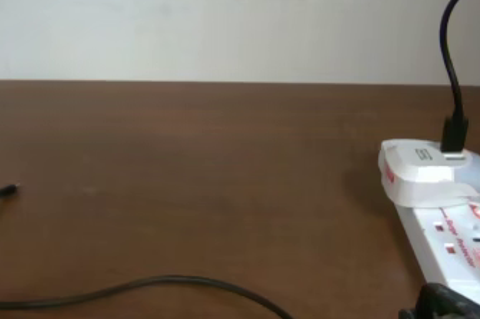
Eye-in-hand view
> Find the left/right offset of the white elongated power strip relative to the tips of the gripper. [meters]
right by 0.181
> How far ahead along the tool axis is the white elongated power strip from the TCP? [meters]
0.168
